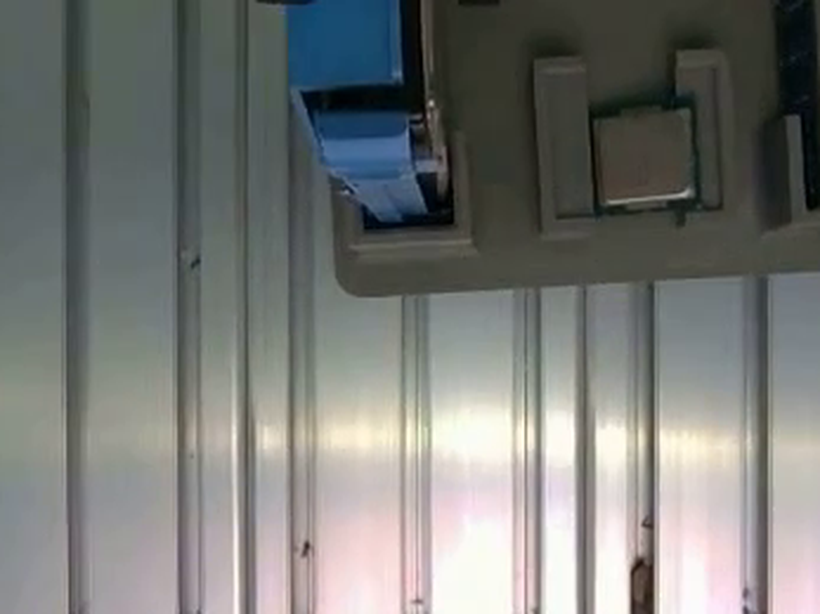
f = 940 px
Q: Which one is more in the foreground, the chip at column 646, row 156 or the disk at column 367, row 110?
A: the disk
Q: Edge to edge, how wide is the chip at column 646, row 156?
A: 3.3 cm
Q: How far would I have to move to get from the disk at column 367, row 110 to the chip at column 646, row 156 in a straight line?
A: 16.1 cm
